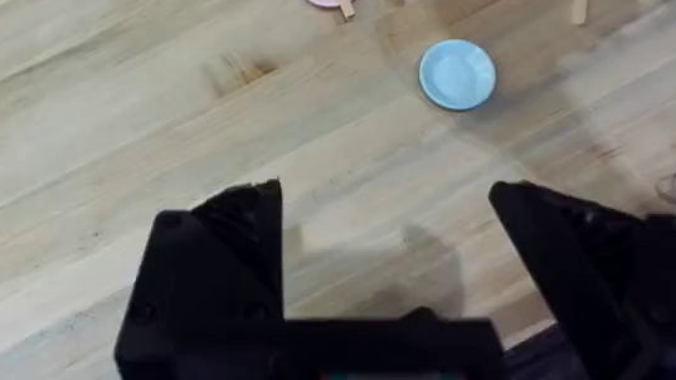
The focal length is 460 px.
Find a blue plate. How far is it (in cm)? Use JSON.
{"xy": [456, 69], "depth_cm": 49.4}
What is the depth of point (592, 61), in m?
0.49
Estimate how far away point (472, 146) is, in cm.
47.9
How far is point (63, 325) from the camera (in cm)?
45.7
